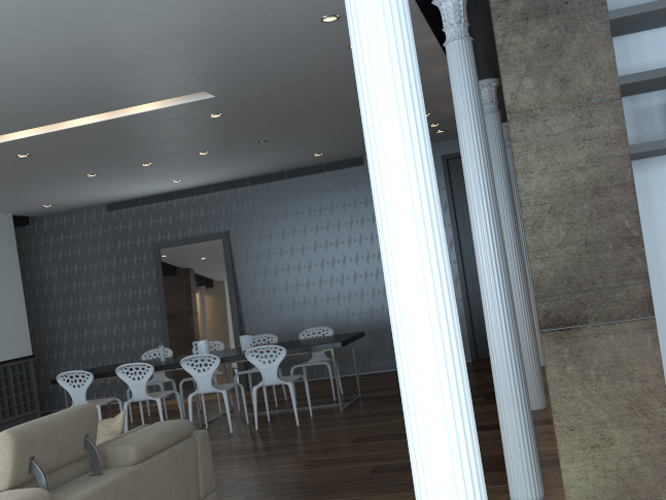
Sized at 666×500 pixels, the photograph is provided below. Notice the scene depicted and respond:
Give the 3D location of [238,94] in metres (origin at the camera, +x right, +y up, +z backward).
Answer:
(-0.78, 1.28, -7.52)

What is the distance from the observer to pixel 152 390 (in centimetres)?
1347

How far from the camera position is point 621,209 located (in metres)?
4.20

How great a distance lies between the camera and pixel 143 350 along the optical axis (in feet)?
44.3

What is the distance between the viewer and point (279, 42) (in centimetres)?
614

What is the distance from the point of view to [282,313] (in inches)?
512

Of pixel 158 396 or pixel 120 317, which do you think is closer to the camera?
pixel 158 396

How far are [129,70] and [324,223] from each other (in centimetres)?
681

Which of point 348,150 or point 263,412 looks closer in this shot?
point 263,412

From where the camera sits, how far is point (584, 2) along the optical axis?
4.24 m

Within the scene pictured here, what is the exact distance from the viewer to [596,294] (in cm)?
423

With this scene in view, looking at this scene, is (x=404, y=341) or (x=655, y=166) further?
(x=655, y=166)

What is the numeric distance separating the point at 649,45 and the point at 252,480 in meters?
4.03

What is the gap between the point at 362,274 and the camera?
501 inches

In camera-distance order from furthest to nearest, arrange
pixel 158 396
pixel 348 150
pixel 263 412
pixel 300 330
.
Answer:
1. pixel 300 330
2. pixel 348 150
3. pixel 263 412
4. pixel 158 396

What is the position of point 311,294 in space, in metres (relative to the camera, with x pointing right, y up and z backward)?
(-0.31, -0.63, -12.90)

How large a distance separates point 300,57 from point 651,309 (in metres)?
3.39

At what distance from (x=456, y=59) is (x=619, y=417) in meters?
2.16

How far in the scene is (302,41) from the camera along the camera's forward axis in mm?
6203

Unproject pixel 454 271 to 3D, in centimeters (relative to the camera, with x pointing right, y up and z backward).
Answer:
(164, -30, -1244)

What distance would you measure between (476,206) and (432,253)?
2953 millimetres

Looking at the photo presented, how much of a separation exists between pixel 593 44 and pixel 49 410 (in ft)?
38.2

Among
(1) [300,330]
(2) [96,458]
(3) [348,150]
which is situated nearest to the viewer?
(2) [96,458]
